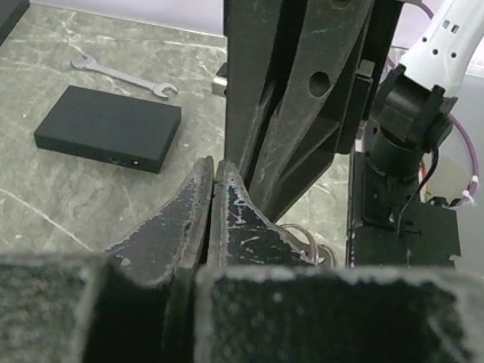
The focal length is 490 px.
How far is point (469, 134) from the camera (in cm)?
70.6
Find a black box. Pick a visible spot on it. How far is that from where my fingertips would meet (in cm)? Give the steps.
Where the fingertips would meet: pixel (218, 169), depth ≈ 14.9 cm
Black box: pixel (110, 128), depth ≈ 61.6 cm
Ahead = object depth - fingertip depth = 61.6 - 14.9 = 46.7 cm
Right of the fingertips ≈ -15.4 cm
Down from the fingertips ≈ 0.3 cm
Distance = sqrt(ahead^2 + right^2 + down^2) = sqrt(46.7^2 + (-15.4)^2 + 0.3^2) = 49.2 cm
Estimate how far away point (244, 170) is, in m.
0.19
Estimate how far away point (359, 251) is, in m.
0.54
